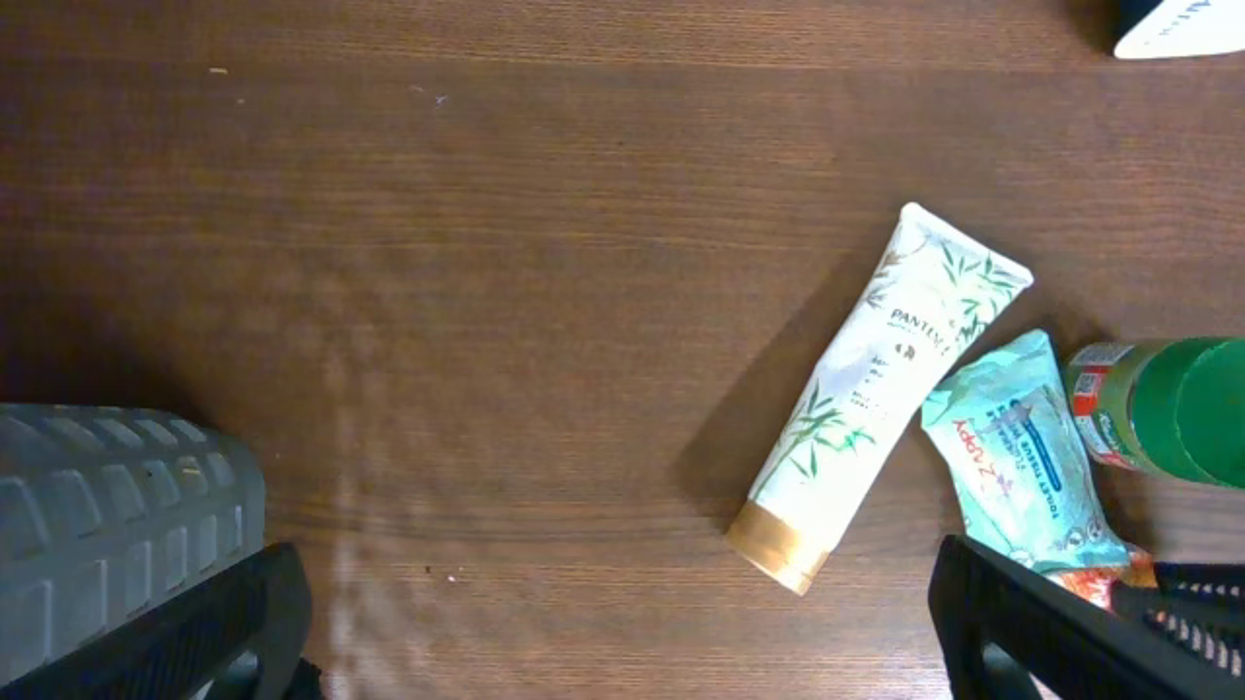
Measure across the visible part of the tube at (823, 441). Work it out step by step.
Physical size: about 21.0 cm
Edge pixels: (742, 552), (972, 239)
Size in the image = sqrt((972 - 742)^2 + (552 - 239)^2) = 388 px
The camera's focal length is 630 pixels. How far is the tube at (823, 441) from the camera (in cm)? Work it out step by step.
Depth = focal length * physical size / size in the image = 630 * 21.0 / 388 = 34.1 cm
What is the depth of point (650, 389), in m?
0.354
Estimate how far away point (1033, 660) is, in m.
0.070
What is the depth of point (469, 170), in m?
0.356
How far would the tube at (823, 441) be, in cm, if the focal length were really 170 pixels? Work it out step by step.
Depth = focal length * physical size / size in the image = 170 * 21.0 / 388 = 9.2 cm
